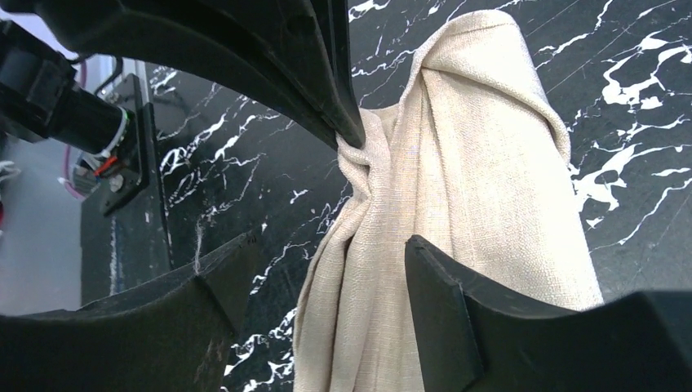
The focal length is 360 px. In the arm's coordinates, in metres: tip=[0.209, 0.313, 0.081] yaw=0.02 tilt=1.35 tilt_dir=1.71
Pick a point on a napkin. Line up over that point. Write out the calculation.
Napkin: pixel (465, 204)
Going straight down, the gripper lands at: (342, 249)
Gap right in the image ≈ 0.050 m
Gap up in the image ≈ 0.024 m
Image right, in the arm's axes = (cos(yaw), sin(yaw)) = (cos(0.02), sin(0.02)) = (1.000, 0.020)
Image up, in the arm's axes = (-sin(yaw), cos(yaw)) = (-0.020, 1.000)
Move = gap right * image right + gap up * image up = 0.050 * (1.000, 0.020) + 0.024 * (-0.020, 1.000) = (0.050, 0.025) m
Goal = tip + move = (0.209, 0.313) + (0.050, 0.025) = (0.259, 0.338) m
Length of the move = sqrt(0.050^2 + 0.025^2) = 0.056 m
Lined up before the move (within 0.02 m)? 0.056 >= 0.02, so no
